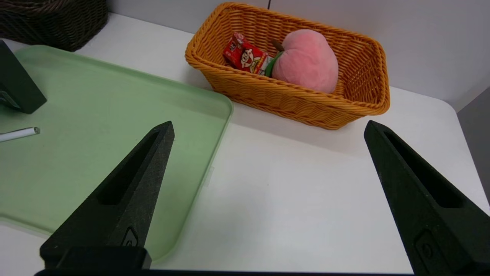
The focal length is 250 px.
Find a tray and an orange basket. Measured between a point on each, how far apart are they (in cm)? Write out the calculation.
Tray: at (111, 101), depth ≈ 38.5 cm
Orange basket: at (320, 109), depth ≈ 35.4 cm
Difference across the image ≈ 31.6 cm
Depth difference = 38.5 - 35.4 = 3.1 cm
Total distance = √(difference across the image² + depth difference²) = √(31.6² + 3.1²) = 31.8 cm
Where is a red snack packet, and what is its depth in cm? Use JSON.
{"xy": [250, 59], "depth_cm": 40.4}
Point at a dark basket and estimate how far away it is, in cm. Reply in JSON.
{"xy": [56, 23], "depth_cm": 38.5}
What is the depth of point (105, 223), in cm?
6.5
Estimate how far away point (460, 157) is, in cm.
40.6
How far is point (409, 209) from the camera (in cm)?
8.1
